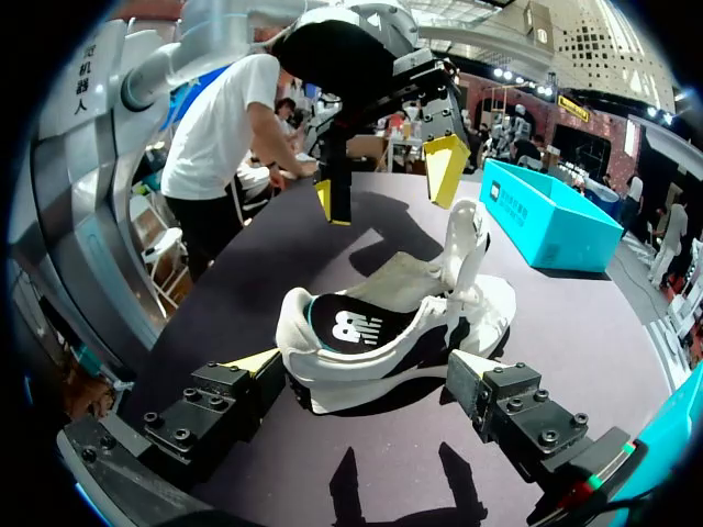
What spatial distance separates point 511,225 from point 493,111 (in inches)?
247.78

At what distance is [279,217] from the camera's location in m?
0.536

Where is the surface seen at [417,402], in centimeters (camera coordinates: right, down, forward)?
(5.3, 13.6, 20.7)

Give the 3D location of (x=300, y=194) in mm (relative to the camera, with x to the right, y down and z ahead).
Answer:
(-204, -231, 664)

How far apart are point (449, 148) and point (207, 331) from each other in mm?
349

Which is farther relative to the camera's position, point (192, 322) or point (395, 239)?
point (395, 239)

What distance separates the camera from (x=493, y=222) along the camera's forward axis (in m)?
0.546

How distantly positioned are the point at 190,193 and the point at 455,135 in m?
0.777

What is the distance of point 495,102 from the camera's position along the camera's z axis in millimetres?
4181

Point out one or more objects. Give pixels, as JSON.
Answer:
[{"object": "sneaker", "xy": [385, 342]}]

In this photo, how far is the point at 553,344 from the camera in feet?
0.807

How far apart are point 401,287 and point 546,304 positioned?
29.2cm

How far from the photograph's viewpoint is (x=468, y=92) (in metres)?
4.470

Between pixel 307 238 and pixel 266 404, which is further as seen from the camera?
pixel 307 238

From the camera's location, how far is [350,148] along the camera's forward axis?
2.430 metres

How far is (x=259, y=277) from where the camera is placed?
359 millimetres

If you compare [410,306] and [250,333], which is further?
[250,333]

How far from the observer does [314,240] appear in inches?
17.69
